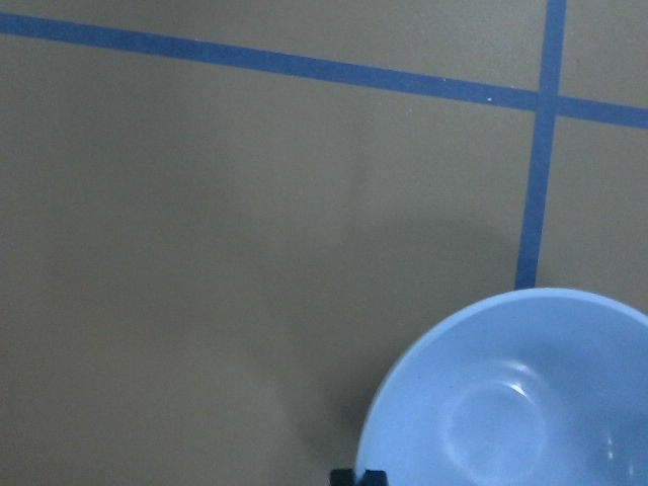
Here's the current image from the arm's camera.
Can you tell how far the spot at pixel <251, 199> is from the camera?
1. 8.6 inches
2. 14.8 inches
1

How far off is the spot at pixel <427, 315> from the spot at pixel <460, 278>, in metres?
0.023 metres

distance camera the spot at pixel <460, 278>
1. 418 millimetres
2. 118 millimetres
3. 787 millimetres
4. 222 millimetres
4

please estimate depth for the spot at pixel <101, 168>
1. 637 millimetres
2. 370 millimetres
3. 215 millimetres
3

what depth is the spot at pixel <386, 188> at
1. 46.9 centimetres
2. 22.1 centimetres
2

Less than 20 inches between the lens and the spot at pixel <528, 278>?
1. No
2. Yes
2

